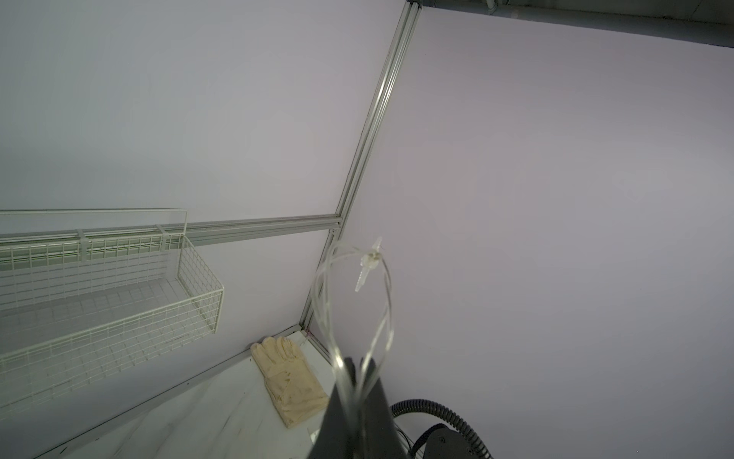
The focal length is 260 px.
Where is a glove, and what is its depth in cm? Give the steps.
Position in the image: (299, 397)
Endpoints: (265, 338), (310, 417)
Span in pixels = sqrt((310 - 265)**2 + (417 - 338)**2) = 91 px
Physical span ~ 24.6 cm
Distance from the camera = focal length * physical span / span in pixels = 260 * 24.6 / 91 = 70.3 cm
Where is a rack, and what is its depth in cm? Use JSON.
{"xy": [105, 300], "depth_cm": 41.9}
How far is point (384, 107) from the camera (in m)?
0.692
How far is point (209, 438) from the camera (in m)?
0.538
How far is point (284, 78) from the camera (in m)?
0.472
